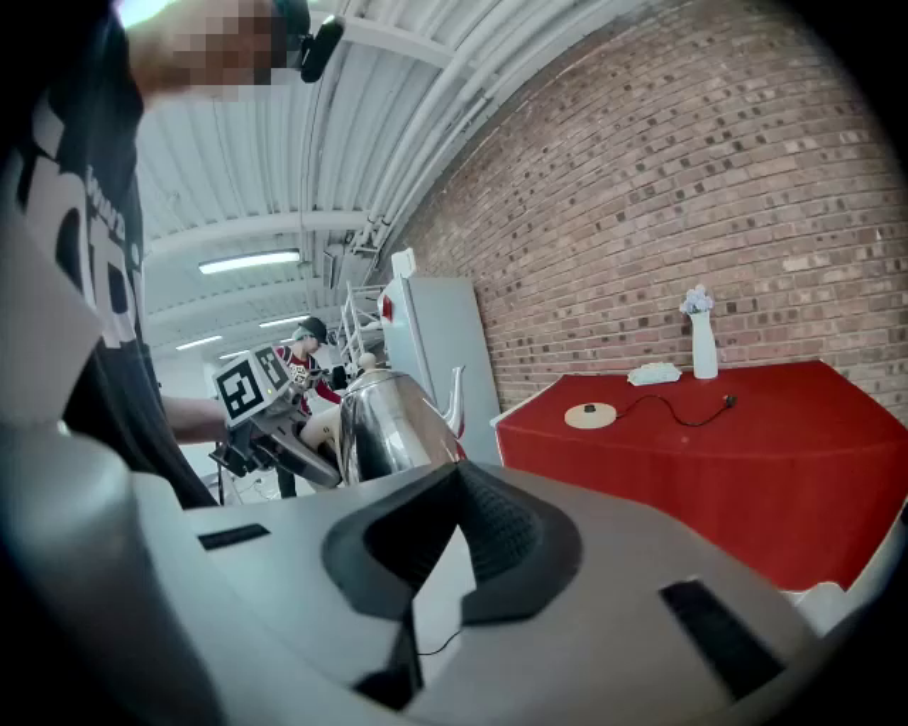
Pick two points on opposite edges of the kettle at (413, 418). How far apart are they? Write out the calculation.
True size: about 14.9 cm
Edges: (340, 420), (462, 418)
Apparent size = sqrt((462 - 340)^2 + (420 - 418)^2) = 122 px
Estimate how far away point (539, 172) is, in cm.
91.0
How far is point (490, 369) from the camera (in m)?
1.543
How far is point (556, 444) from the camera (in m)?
0.552
